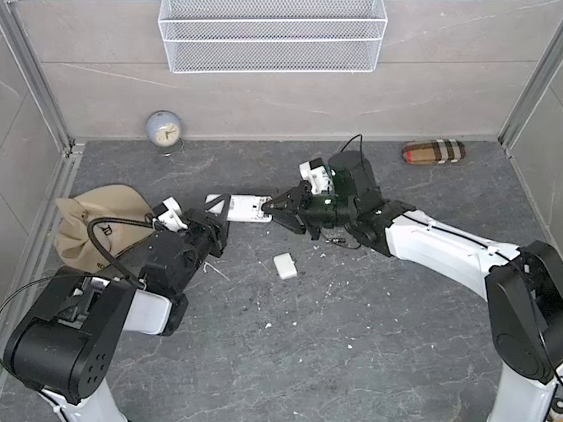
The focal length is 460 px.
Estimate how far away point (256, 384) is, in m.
0.840
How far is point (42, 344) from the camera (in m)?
0.482
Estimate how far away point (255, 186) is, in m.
1.129
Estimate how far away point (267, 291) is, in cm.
95.5
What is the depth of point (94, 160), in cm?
118.6
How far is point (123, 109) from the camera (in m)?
1.184
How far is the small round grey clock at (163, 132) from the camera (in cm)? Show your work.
Real span: about 12.4 cm
Endpoints: (163, 108), (163, 155)
Apparent span = 155 - 108 = 47 px
Distance from the camera = focal length * real span / apparent span = 460 * 12.4 / 47 = 121.4 cm
